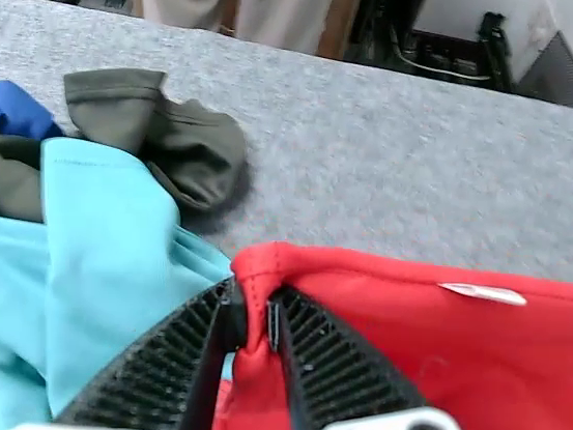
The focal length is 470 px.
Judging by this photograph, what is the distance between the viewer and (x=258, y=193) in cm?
34.5

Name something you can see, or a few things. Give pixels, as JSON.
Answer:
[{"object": "teal shirt", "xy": [66, 266]}, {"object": "white label", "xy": [483, 295]}, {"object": "red cloth", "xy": [419, 362]}]

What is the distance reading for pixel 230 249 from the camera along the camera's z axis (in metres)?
0.316

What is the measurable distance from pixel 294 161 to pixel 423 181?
0.099 metres

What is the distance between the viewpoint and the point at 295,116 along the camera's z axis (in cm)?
39.4

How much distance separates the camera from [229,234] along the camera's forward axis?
323mm

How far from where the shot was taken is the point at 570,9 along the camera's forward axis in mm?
926

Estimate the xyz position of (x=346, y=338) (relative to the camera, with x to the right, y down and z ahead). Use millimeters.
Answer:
(13, 27, 103)

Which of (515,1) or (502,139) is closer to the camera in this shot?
(502,139)

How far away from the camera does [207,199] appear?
1.061 ft

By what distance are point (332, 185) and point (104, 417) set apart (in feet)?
0.940

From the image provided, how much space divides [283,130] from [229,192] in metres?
0.083

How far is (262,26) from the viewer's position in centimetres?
68.2

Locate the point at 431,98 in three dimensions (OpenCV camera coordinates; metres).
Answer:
(0.127, -0.102, 0.418)

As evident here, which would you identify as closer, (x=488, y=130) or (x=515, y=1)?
(x=488, y=130)

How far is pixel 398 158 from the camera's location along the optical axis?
375mm

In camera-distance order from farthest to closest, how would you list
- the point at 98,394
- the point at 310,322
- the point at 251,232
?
1. the point at 251,232
2. the point at 310,322
3. the point at 98,394

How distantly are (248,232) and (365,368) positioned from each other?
0.772 feet
